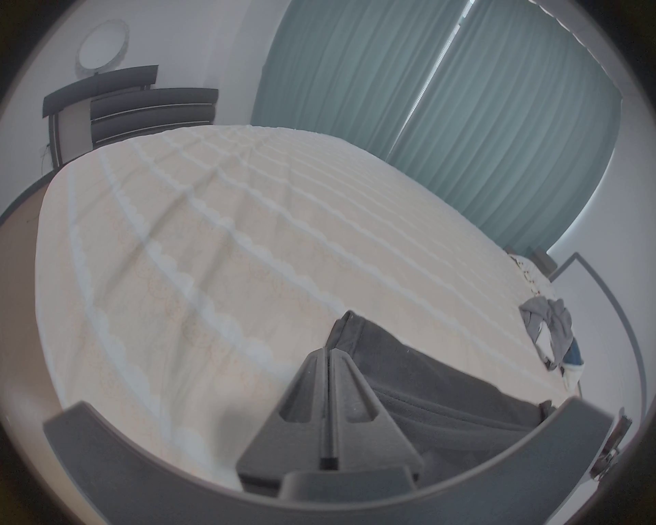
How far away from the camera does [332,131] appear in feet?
4.56

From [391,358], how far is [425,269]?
0.19 meters

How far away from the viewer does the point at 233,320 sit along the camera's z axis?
4.76 inches

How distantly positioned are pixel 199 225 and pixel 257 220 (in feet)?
0.22

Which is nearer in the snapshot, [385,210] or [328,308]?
[328,308]

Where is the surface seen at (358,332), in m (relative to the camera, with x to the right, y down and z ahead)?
(0.026, 0.058, 0.141)

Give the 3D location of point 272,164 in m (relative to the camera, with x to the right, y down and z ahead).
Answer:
(-0.115, -0.207, 0.337)

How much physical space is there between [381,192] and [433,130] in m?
1.20

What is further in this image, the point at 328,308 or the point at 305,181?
the point at 305,181

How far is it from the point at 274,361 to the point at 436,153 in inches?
64.47

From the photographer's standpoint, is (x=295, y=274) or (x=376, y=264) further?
(x=376, y=264)

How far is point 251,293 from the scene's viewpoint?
142 mm

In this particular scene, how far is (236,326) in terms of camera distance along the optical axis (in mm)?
119

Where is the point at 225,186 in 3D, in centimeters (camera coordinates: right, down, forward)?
(-14.8, -11.1, 22.4)

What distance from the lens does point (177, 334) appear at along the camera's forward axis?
95 mm

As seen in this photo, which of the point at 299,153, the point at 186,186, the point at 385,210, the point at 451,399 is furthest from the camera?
the point at 299,153

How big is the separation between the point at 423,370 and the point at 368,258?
148mm

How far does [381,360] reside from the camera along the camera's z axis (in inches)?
5.26

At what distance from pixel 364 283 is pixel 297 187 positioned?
0.21 m

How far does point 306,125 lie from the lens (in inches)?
57.40

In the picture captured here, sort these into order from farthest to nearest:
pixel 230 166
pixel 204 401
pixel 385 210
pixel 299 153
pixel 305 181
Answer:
1. pixel 299 153
2. pixel 385 210
3. pixel 305 181
4. pixel 230 166
5. pixel 204 401

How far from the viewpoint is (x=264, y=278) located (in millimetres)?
157

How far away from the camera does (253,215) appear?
0.21 metres
